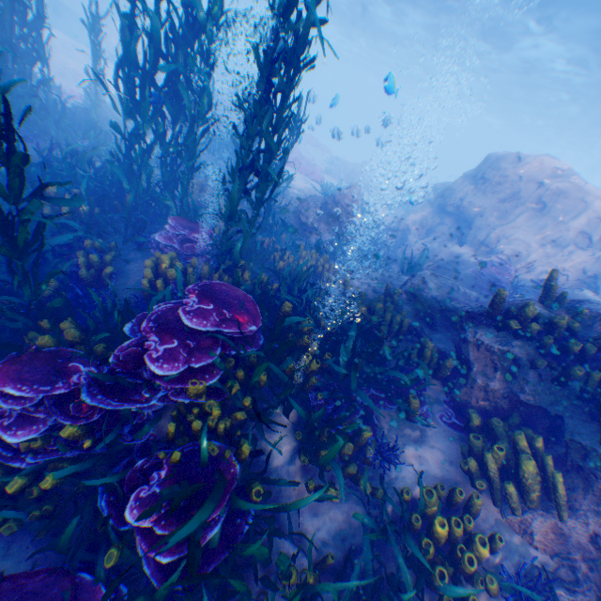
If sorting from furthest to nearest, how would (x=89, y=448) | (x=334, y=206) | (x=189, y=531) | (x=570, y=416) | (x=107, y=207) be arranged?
(x=334, y=206)
(x=107, y=207)
(x=570, y=416)
(x=89, y=448)
(x=189, y=531)

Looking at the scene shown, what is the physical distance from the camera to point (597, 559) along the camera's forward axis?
331cm

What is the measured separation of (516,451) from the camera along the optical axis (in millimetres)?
3865

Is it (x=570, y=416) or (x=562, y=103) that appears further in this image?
(x=562, y=103)

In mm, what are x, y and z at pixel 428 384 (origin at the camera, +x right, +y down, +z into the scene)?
(2121, 1391, 4973)

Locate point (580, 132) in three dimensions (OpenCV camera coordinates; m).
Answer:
(32.36, -19.35, 34.69)

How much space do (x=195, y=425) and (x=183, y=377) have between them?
0.54 m

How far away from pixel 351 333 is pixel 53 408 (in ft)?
12.5

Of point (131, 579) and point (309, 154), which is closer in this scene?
point (131, 579)

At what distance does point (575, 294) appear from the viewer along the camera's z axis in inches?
359

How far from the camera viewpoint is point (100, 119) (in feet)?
36.8

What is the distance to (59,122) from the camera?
26.8 feet

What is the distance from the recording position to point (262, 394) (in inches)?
165

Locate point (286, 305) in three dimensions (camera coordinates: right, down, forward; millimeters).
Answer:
(-222, 84, 4895)

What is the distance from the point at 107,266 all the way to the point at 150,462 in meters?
3.69

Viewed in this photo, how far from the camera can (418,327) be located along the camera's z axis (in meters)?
6.36

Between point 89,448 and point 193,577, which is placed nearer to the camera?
point 193,577

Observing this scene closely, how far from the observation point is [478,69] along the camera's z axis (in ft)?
95.3

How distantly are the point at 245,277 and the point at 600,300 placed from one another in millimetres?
11578

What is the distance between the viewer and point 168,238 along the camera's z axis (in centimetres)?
636

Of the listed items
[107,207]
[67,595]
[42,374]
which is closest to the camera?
[67,595]

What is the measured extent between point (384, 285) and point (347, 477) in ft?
18.3

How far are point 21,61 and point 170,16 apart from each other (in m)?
4.69
